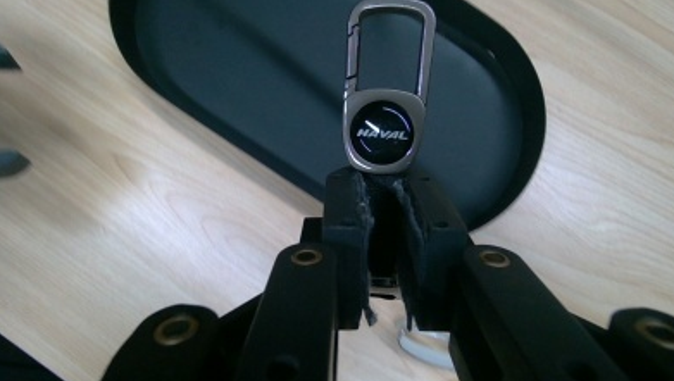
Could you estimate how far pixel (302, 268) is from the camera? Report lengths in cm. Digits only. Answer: 7.0
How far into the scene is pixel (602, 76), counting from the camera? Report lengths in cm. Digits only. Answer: 25.7
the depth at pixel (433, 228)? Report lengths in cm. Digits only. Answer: 7.5
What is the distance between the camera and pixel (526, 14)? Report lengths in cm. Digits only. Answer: 26.2
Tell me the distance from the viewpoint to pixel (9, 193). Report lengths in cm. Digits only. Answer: 26.5
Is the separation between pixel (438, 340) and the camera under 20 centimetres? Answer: no
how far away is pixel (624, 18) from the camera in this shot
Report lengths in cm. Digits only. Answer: 25.9
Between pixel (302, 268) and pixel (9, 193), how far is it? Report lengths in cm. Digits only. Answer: 29.4
